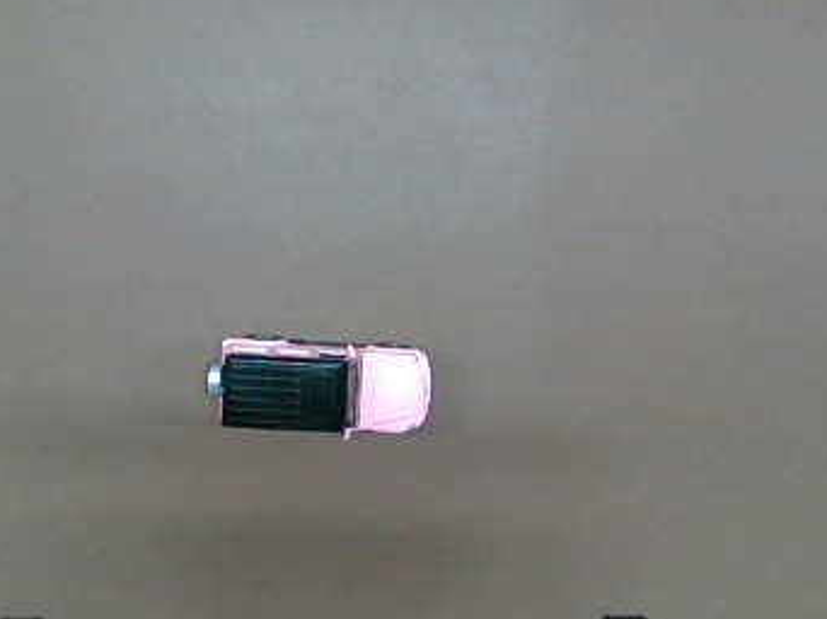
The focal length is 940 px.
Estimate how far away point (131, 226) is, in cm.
57.4
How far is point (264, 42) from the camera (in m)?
0.57
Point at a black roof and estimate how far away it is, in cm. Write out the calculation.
Pixel: (267, 392)
Edge pixels: (222, 391), (346, 395)
Apparent span = sqrt((346 - 222)**2 + (395 - 391)**2) = 124 px
True span ~ 7.1 cm
Distance = focal length * true span / apparent span = 940 * 7.1 / 124 = 53.8 cm
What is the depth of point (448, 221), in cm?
58.0
